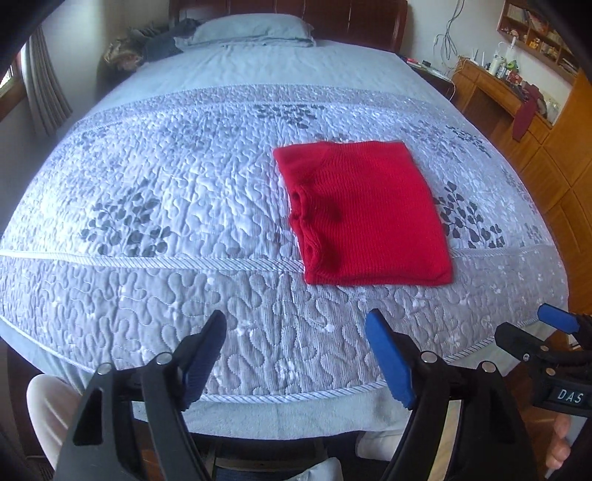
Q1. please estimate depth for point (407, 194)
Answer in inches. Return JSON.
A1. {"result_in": 11.9}

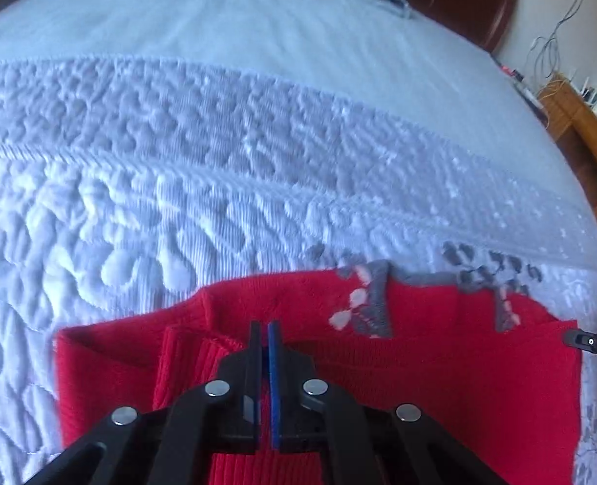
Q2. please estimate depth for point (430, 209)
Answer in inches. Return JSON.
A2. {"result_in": 10.5}

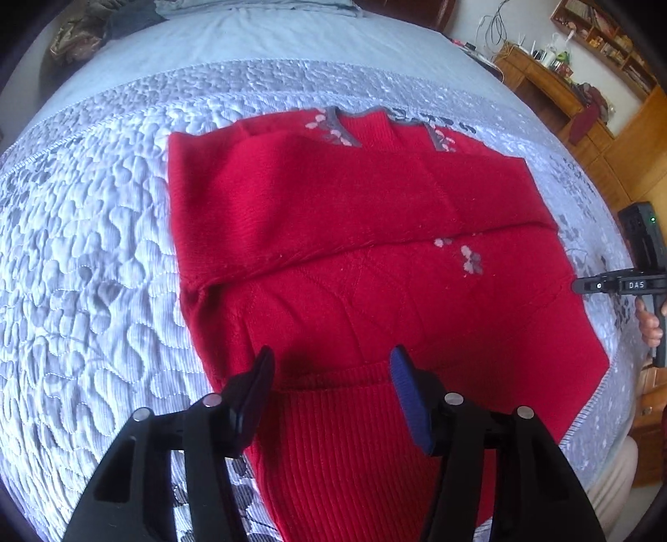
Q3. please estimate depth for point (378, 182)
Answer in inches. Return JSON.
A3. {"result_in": 8.1}

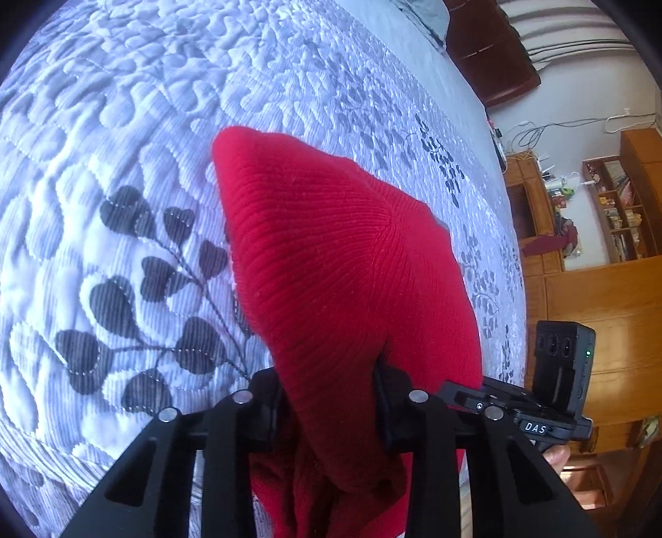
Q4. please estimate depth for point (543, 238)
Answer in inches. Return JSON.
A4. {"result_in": 56.9}

